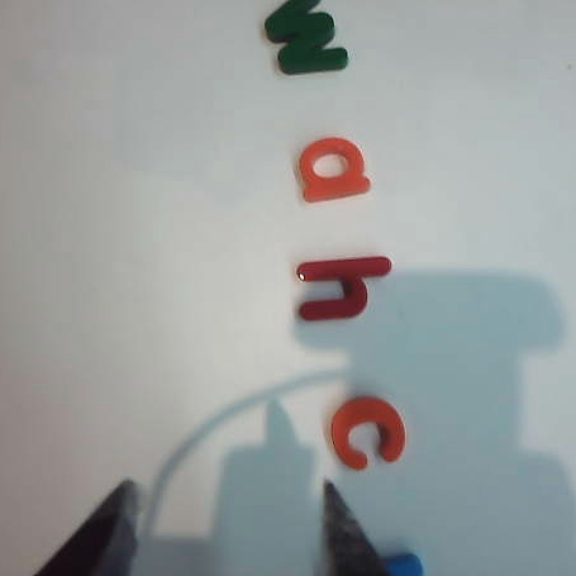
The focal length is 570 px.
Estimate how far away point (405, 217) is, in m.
0.199
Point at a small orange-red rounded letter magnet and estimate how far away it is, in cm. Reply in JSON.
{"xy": [352, 182], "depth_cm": 19.9}
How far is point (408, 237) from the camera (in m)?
0.198
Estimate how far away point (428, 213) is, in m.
0.198
